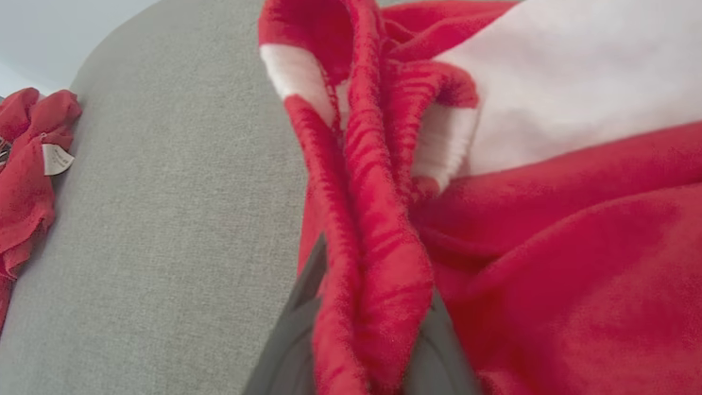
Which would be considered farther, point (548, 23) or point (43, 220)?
point (43, 220)

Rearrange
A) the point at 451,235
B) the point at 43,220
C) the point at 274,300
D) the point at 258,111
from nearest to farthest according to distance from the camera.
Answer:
1. the point at 451,235
2. the point at 274,300
3. the point at 258,111
4. the point at 43,220

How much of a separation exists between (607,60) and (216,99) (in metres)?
0.22

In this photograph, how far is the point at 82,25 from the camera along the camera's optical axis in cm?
81.5

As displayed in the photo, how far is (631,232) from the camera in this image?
0.10 metres

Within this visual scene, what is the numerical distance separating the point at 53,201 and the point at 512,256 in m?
0.42

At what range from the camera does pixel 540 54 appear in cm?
13.3

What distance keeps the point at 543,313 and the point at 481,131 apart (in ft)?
0.17

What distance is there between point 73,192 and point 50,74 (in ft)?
2.47

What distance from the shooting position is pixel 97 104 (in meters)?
0.44

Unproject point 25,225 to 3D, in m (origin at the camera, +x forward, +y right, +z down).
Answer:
(0.380, -0.257, 0.022)

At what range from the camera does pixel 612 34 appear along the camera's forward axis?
12.5 cm

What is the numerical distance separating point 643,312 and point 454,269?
47 millimetres

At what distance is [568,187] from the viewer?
114 mm

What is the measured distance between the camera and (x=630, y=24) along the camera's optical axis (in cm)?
12.4

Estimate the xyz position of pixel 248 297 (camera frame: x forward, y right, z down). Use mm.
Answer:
(205, -45, 44)

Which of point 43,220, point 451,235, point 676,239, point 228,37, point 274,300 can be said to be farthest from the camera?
point 43,220

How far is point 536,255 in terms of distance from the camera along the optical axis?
0.362 feet

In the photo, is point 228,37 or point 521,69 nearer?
point 521,69

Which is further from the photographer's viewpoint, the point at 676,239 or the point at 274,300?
the point at 274,300

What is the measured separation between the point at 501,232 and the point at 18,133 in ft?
1.49

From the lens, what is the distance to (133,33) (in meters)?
0.46

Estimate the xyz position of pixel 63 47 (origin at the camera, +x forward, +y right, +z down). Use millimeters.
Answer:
(888, -519, -271)
